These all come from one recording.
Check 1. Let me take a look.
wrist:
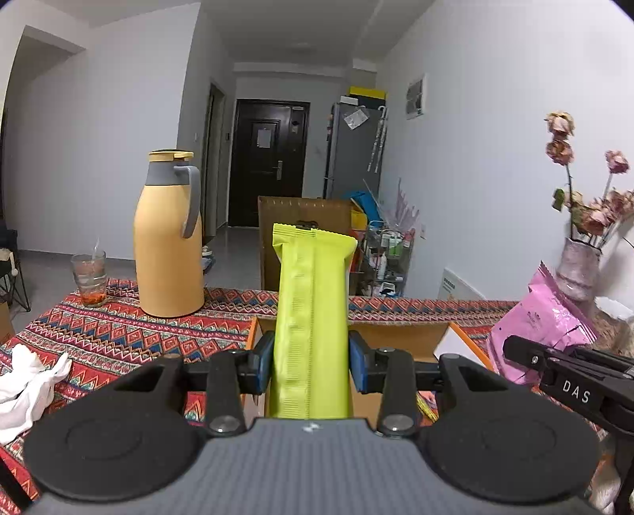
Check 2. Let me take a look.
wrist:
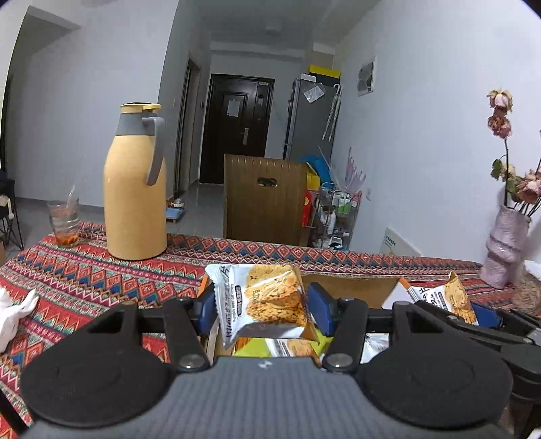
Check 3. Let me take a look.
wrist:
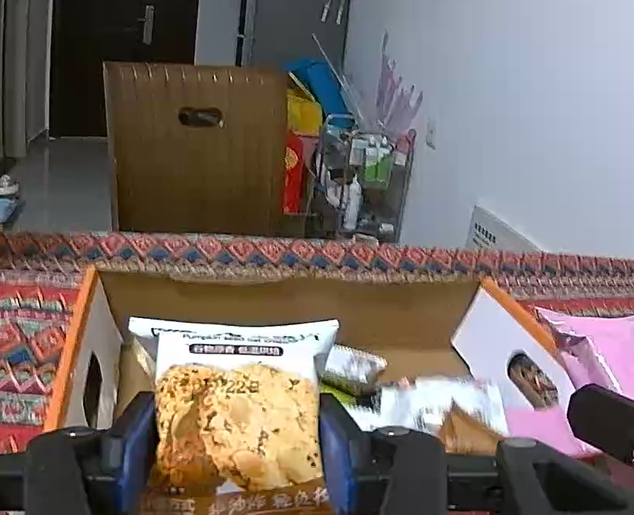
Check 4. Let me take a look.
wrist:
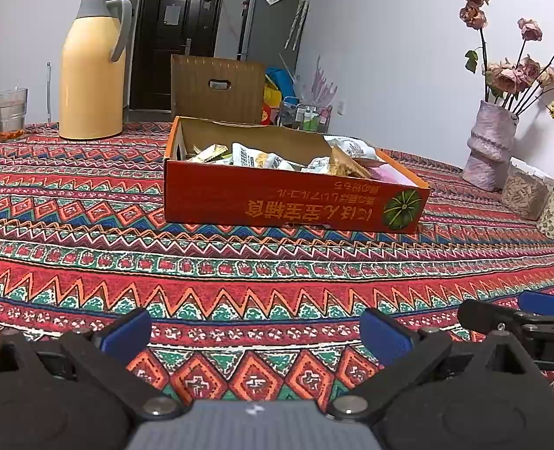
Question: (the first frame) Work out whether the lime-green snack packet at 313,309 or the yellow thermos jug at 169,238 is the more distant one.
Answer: yellow thermos jug

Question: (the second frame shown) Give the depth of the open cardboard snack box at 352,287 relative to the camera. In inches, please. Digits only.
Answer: 15.4

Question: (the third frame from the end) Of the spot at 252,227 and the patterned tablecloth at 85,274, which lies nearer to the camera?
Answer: patterned tablecloth at 85,274

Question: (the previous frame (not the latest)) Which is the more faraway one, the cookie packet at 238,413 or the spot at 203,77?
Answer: spot at 203,77

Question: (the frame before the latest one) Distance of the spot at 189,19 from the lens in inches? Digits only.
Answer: 172.4

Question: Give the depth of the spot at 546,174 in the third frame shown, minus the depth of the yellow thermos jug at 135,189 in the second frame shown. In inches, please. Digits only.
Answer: 36.6

